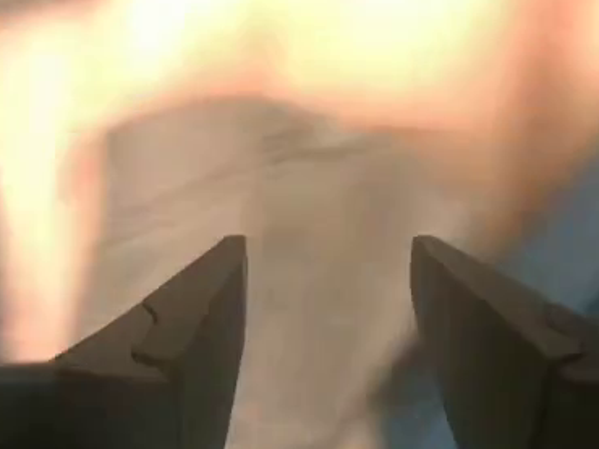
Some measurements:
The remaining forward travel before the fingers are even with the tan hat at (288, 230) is 127 mm.
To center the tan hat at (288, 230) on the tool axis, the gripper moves 9 mm left and 59 mm down.
